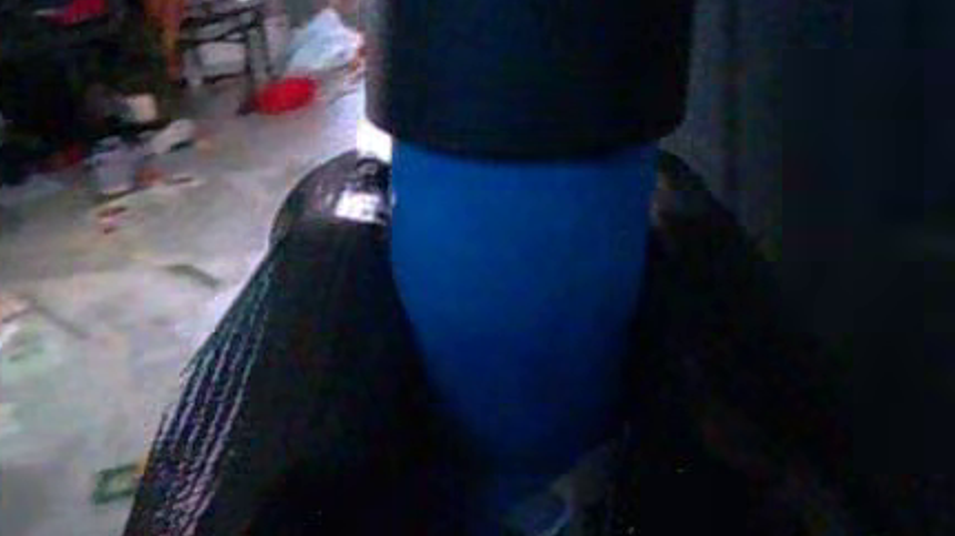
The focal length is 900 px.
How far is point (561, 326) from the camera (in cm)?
6.5
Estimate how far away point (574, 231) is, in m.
0.062
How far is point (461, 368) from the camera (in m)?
0.067
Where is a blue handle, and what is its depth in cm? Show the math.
Location: (521, 291)
Edge pixels: (414, 326), (628, 328)
Span in the image = sqrt((628 - 414)^2 + (328 - 326)^2) = 214 px
Real span: about 1.6 cm
Depth = focal length * real span / span in the image = 900 * 1.6 / 214 = 6.7 cm
